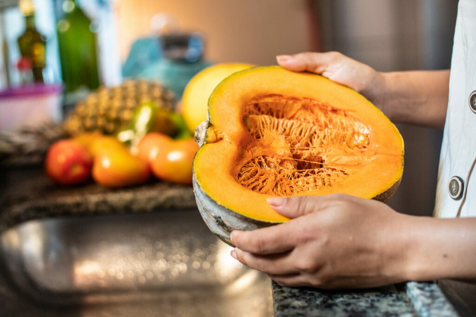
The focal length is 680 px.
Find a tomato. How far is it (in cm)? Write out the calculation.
Location: (119, 169)
Edge pixels: (93, 166), (150, 171)
Span in the image = √((150 − 93)² + (171 − 166)²) = 57 px
Real span ≈ 8.2 cm
Depth = focal length × real span ÷ span in the image = 680 × 8.2 ÷ 57 = 97.8 cm
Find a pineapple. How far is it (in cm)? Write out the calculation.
Location: (115, 106)
Edge pixels: (63, 125), (168, 89)
Span in the image = √((168 − 63)² + (125 − 89)²) = 111 px
Real span ≈ 19.3 cm
Depth = focal length × real span ÷ span in the image = 680 × 19.3 ÷ 111 = 118.2 cm
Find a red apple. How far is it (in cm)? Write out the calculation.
Location: (68, 162)
Edge pixels: (48, 152), (90, 175)
Span in the image = √((90 − 48)² + (175 − 152)²) = 48 px
Real span ≈ 7.0 cm
Depth = focal length × real span ÷ span in the image = 680 × 7.0 ÷ 48 = 99.2 cm
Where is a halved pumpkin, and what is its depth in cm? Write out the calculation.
Location: (289, 147)
Edge pixels: (193, 163), (397, 130)
Span in the image = √((397 − 193)² + (163 − 130)²) = 207 px
Real span ≈ 20.6 cm
Depth = focal length × real span ÷ span in the image = 680 × 20.6 ÷ 207 = 67.7 cm
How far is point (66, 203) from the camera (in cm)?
94.2
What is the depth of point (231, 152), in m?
0.658
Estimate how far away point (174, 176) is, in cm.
96.5
